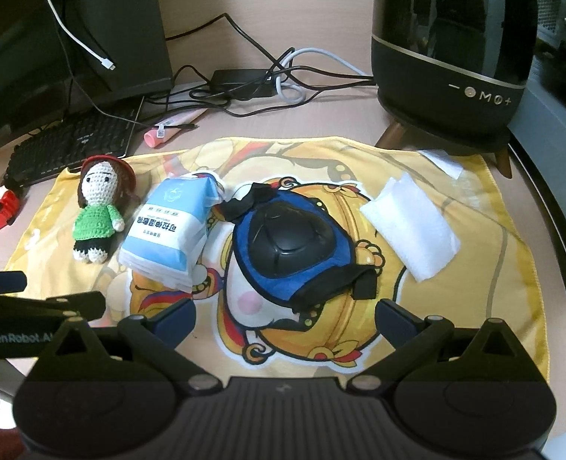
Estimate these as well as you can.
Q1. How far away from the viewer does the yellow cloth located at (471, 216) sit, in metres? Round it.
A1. The depth is 0.25 m.

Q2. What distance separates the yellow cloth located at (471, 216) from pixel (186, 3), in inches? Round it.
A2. Looks like 21 in.

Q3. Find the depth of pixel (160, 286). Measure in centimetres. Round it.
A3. Roughly 24 cm.

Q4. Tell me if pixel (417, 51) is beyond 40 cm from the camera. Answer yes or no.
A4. No.

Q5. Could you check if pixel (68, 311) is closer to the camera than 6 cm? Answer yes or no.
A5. No.

